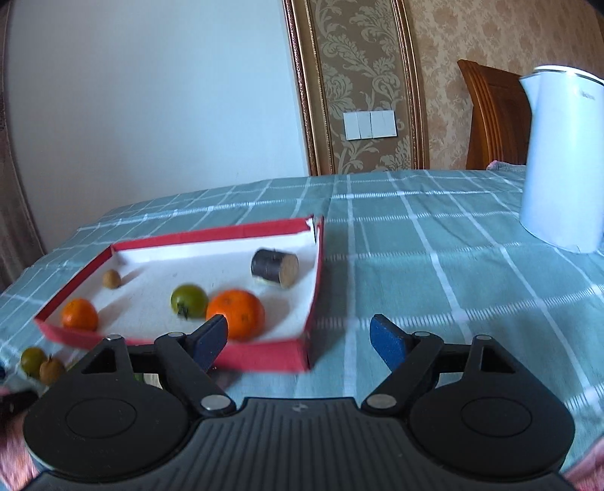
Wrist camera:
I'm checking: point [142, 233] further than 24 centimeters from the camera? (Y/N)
Y
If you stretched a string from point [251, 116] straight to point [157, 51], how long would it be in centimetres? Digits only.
43.4
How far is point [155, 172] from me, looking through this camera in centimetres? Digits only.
88.3
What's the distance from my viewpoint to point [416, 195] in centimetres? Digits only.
45.5
